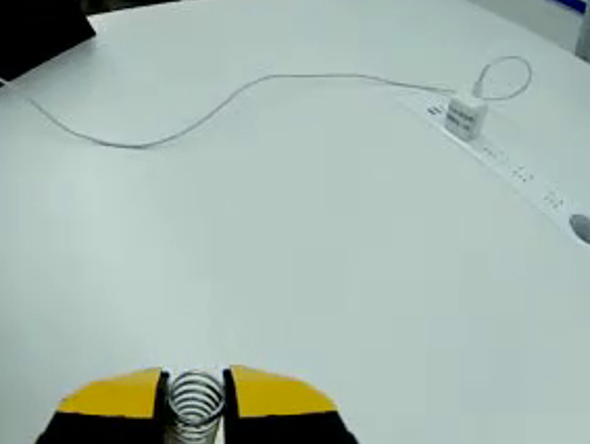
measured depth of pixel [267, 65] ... 0.508 meters.
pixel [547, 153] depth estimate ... 0.440 meters.
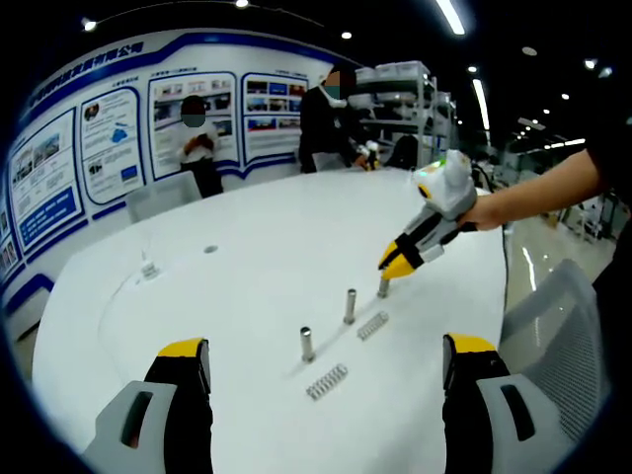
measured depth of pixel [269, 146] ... 2.237 meters.
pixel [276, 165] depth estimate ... 2.399 meters.
